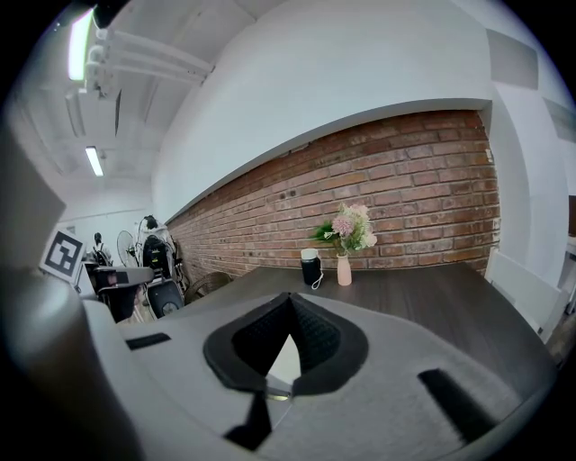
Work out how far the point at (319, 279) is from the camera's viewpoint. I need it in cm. I'd estimate 55.8 cm.
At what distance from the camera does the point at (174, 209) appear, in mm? About 1633 mm from the camera.
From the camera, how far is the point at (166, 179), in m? 1.776 m.
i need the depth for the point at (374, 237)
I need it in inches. The camera is 15.1 in from the point at (374, 237).
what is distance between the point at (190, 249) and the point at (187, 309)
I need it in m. Estimated: 1.651 m.
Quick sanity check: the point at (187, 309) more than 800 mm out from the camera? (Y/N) N.
